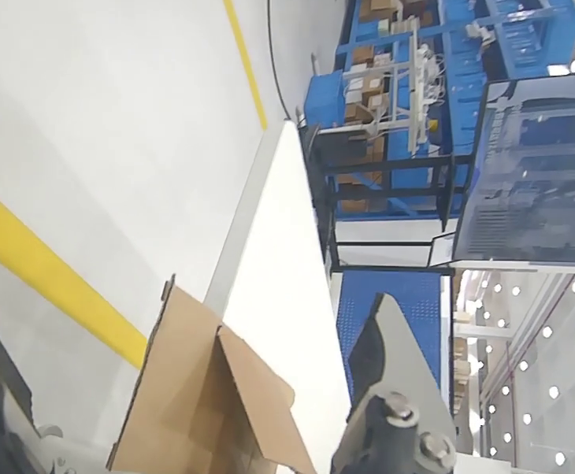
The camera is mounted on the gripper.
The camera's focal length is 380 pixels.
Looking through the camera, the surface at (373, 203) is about three hundred sixty-five centimetres away.
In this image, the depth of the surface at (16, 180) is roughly sixty-seven centimetres.
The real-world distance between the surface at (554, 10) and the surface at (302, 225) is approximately four hundred thirty-one centimetres.
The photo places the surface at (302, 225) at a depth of thirty-seven centimetres.
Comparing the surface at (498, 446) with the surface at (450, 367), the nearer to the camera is the surface at (450, 367).
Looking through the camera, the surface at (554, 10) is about three hundred sixty-five centimetres away.
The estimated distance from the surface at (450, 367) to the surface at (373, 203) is one hundred sixty centimetres.
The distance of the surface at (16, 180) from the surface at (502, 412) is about seven hundred five centimetres.
